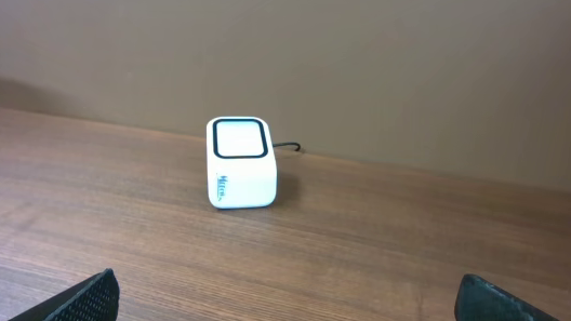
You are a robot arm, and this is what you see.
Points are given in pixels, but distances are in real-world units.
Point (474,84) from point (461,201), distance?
18.1 cm or so.
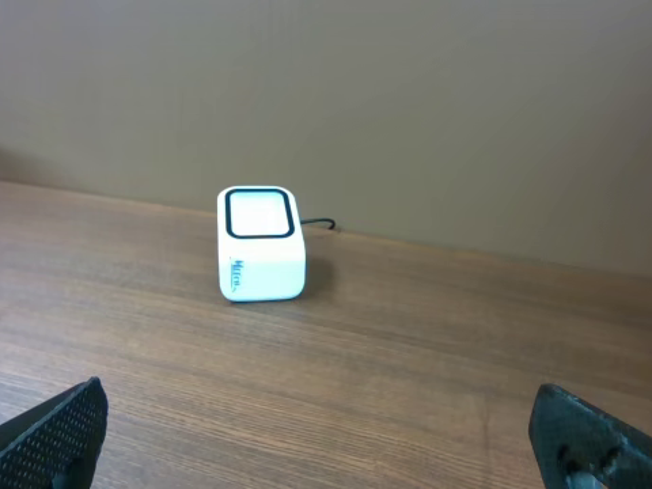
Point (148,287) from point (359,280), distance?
23.5 cm or so.
